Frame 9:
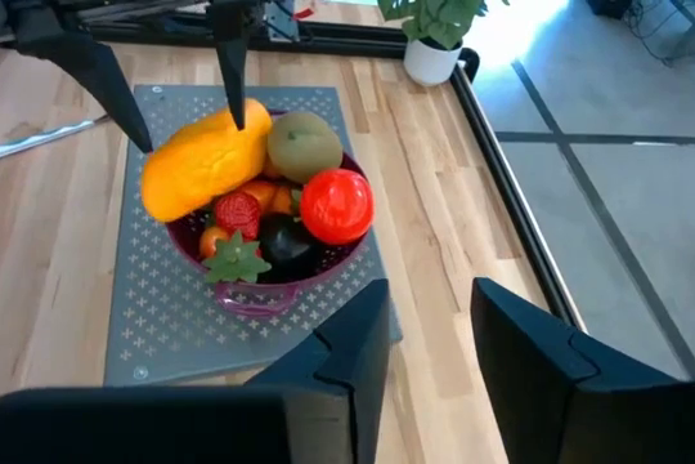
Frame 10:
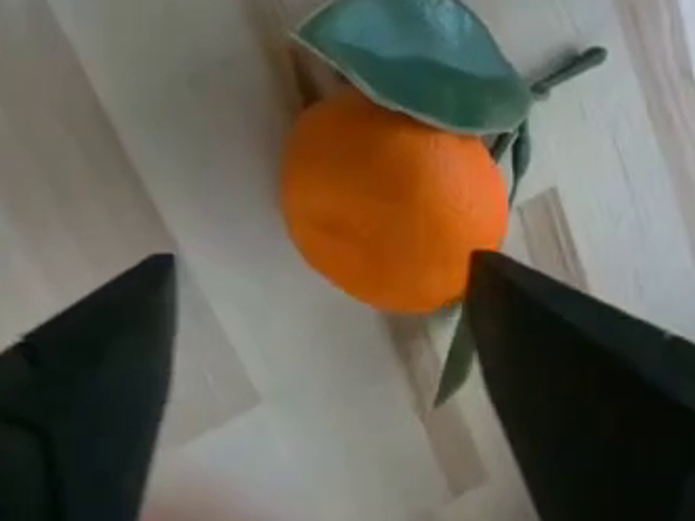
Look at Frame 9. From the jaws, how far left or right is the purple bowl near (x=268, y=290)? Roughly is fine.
It's 4 in left.

